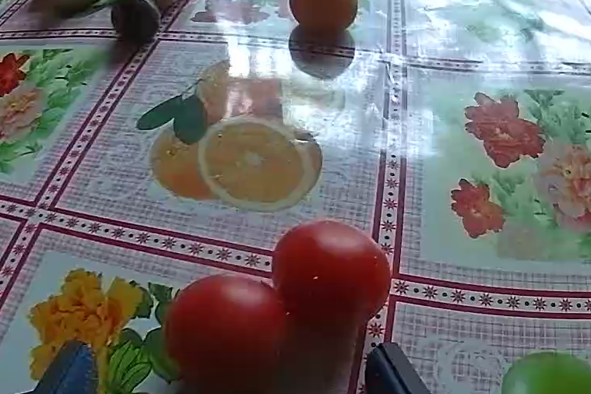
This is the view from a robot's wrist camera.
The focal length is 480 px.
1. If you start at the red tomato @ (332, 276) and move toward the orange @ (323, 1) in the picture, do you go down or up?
Up
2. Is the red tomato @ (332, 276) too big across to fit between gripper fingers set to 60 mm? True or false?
False
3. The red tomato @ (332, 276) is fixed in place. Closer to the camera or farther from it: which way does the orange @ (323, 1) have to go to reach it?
Closer
